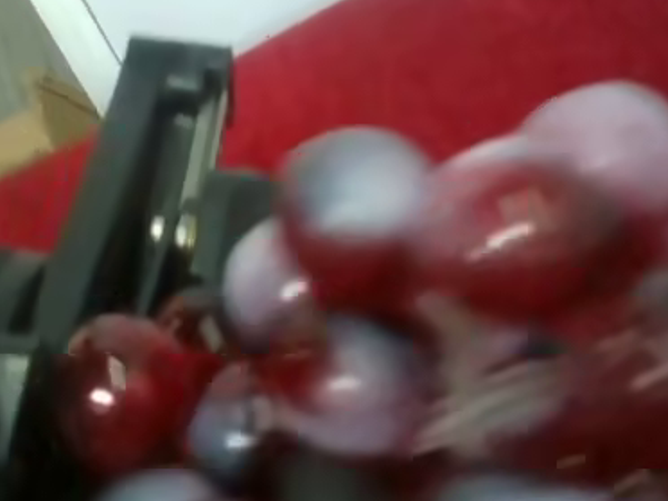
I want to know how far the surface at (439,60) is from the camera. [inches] 24.9 inches.
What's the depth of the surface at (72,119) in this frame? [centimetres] 107.9 centimetres.
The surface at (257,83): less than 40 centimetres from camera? No.
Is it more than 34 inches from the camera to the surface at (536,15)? No.
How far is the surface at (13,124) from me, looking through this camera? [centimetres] 146.1 centimetres.
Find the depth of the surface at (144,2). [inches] 27.2 inches.
